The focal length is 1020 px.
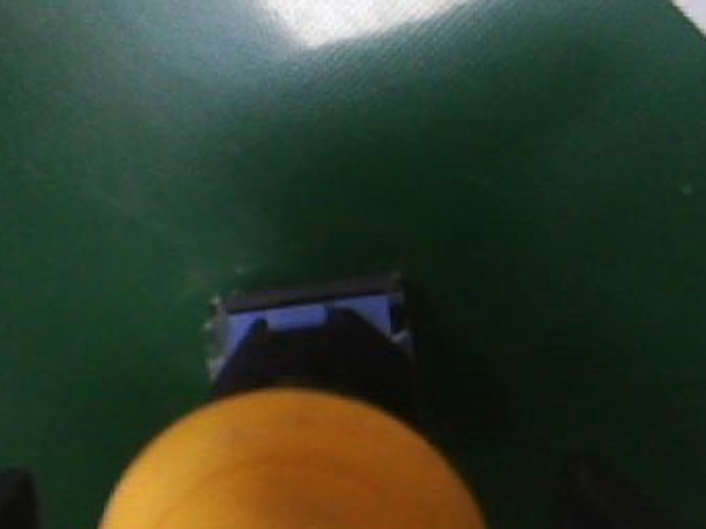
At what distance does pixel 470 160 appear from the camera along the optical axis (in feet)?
0.533

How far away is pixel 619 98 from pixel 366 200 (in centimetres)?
4.2

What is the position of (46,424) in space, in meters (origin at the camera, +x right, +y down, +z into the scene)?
(-0.052, 0.027, 0.170)

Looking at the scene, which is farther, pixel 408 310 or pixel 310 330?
pixel 408 310

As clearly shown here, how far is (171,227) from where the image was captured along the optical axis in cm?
16.5

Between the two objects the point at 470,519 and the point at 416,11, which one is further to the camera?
the point at 416,11

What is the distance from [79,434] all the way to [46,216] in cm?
3.7

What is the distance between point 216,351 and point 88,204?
3.2 centimetres

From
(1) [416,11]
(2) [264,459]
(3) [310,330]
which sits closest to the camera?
(2) [264,459]

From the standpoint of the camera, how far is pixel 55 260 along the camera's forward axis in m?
0.166

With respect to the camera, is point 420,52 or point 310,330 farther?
point 420,52

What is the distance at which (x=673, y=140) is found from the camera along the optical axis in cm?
16.1

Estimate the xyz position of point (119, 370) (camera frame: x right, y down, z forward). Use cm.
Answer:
(-3.9, 1.8, 16.8)

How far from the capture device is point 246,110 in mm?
162

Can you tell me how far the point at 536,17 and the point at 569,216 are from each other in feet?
0.102

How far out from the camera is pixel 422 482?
0.316ft

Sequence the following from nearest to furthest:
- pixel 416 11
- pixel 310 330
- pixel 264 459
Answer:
pixel 264 459 → pixel 310 330 → pixel 416 11

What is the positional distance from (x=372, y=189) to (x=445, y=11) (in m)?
0.030

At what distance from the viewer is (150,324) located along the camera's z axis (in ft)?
0.548

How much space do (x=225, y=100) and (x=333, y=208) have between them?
2.4cm

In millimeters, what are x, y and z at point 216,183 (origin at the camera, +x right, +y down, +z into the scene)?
(-22, -13, 164)

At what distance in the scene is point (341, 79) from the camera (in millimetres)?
161

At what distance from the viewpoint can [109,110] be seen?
0.163m
